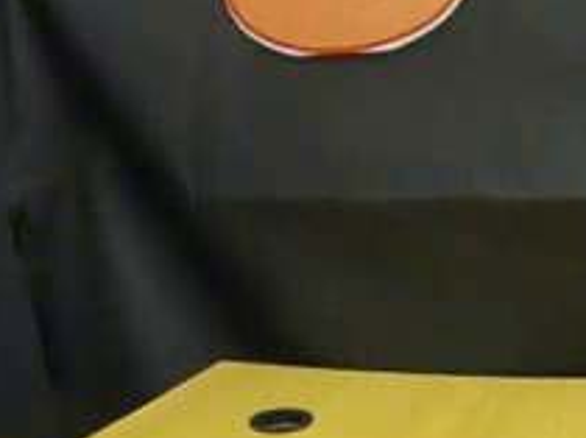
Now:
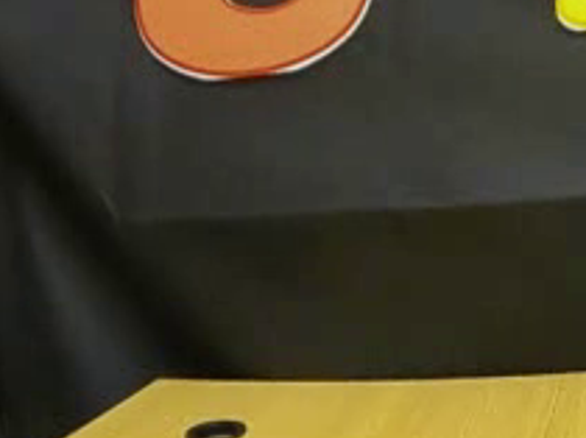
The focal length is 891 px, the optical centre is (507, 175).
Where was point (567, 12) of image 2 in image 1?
out of view
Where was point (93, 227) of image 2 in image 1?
[167, 201]
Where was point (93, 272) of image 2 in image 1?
[164, 247]
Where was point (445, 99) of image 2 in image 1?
[541, 88]
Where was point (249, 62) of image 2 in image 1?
[340, 40]
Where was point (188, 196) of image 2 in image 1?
[268, 175]
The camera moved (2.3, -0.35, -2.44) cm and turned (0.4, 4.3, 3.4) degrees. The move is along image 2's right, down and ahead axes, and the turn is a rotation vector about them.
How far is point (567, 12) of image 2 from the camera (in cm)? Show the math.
Match in image 1: out of view, so can't triangulate
Depth ≈ 79.3 cm
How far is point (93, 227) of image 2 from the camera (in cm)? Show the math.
Match in image 1: (167, 201)
Lens distortion: too large to triangulate
Depth ≈ 84.3 cm
